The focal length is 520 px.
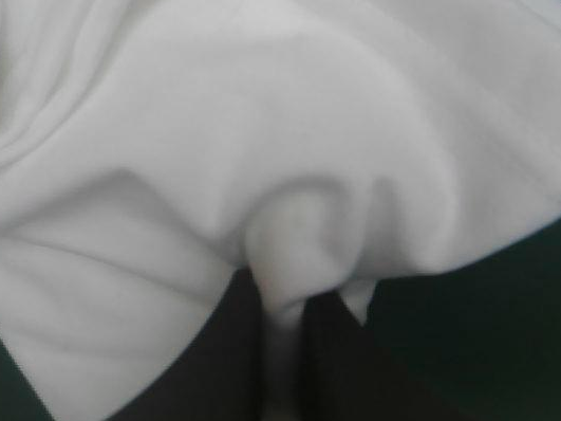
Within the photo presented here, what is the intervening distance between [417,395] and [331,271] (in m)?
0.039

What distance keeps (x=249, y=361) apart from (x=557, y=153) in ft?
0.234

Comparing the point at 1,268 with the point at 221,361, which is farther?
the point at 1,268

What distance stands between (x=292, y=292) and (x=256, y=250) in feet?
0.043

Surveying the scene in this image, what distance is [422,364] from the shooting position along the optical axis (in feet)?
0.432

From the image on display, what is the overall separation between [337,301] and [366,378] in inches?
1.00

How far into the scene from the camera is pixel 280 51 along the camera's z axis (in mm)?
114

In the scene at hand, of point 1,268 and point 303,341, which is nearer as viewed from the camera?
point 303,341

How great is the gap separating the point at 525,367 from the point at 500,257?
0.082 feet

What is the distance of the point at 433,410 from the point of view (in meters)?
0.070

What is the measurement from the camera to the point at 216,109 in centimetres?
11.7

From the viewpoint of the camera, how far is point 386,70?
110mm

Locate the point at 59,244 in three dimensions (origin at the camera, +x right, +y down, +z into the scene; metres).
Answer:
(-0.057, 0.009, 0.136)

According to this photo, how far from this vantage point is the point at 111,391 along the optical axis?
0.137 metres

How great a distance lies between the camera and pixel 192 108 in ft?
0.387

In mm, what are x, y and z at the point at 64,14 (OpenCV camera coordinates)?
(-54, -49, 127)

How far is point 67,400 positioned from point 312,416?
0.255 ft

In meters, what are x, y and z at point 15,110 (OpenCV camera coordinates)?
(-0.068, -0.025, 0.131)

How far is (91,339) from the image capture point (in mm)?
137

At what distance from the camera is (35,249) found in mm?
140
